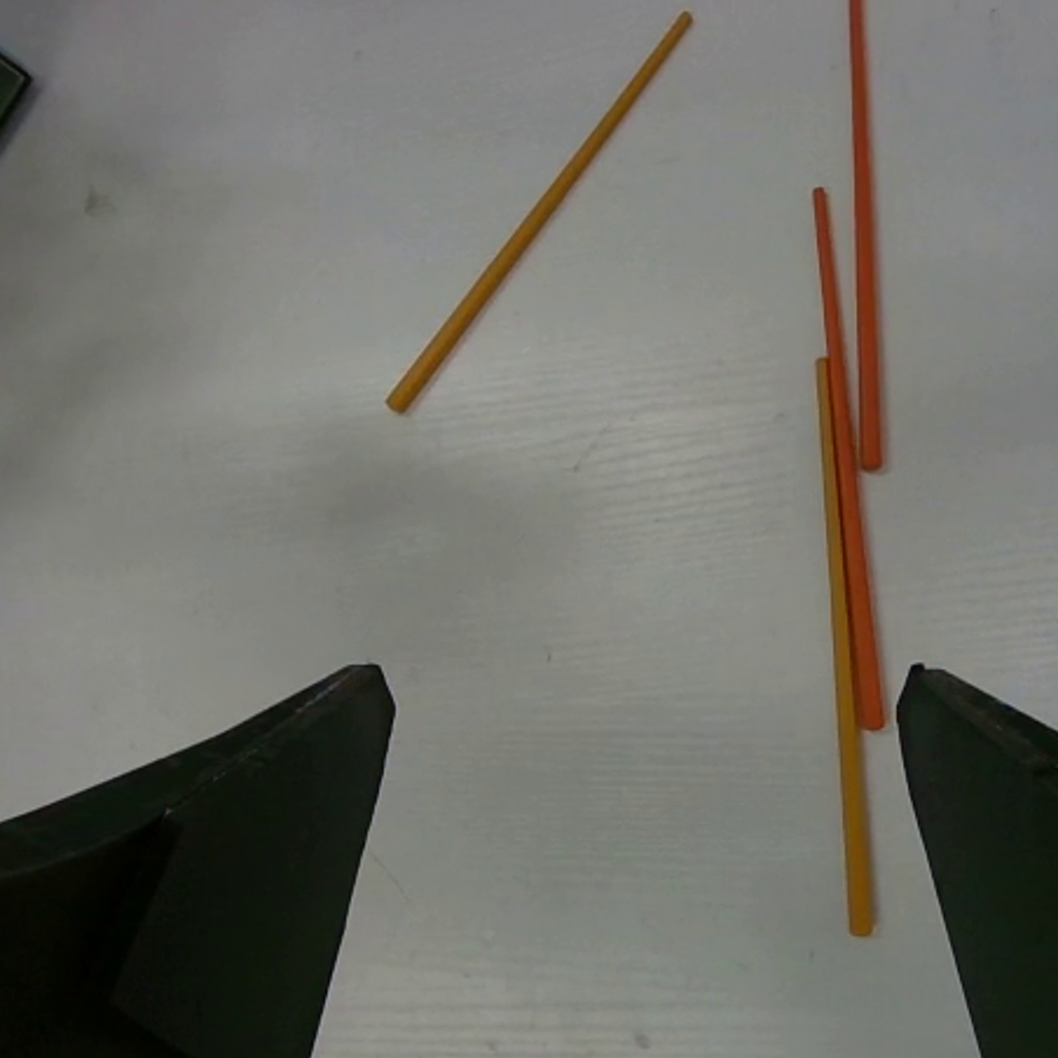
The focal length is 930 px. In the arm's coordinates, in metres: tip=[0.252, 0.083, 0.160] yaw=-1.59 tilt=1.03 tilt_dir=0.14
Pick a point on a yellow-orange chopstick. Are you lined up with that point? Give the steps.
Yellow-orange chopstick: at (476, 298)
Going straight down, the gripper lands at: (773, 693)
Gap right in the image ≈ -0.109 m
Gap up in the image ≈ 0.149 m
Image right, in the arm's axes = (cos(yaw), sin(yaw)) = (cos(-1.59), sin(-1.59)) = (-0.019, -1.000)
Image up, in the arm's axes = (-sin(yaw), cos(yaw)) = (1.000, -0.019)
Move = gap right × image right + gap up × image up = -0.109 × (-0.019, -1.000) + 0.149 × (1.000, -0.019) = (0.151, 0.106) m
Target = tip + move = (0.252, 0.083) + (0.151, 0.106) = (0.403, 0.189) m
Distance to move = √(0.151² + 0.106²) = 0.184 m
Lined up (within 0.02 m)? 0.184 ≥ 0.02, so no
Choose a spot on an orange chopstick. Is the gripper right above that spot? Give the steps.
Orange chopstick: at (857, 562)
Going straight down, the gripper lands at: (773, 693)
Gap right in the image ≈ 0.028 m
Gap up in the image ≈ 0.042 m
Image right, in the arm's axes = (cos(yaw), sin(yaw)) = (cos(-1.59), sin(-1.59)) = (-0.019, -1.000)
Image up, in the arm's axes = (-sin(yaw), cos(yaw)) = (1.000, -0.019)
Move = gap right × image right + gap up × image up = 0.028 × (-0.019, -1.000) + 0.042 × (1.000, -0.019) = (0.041, -0.029) m
Target = tip + move = (0.252, 0.083) + (0.041, -0.029) = (0.293, 0.054) m
Distance to move = √(0.041² + (-0.029)²) = 0.050 m
Lined up (within 0.02 m)? 0.050 ≥ 0.02, so no
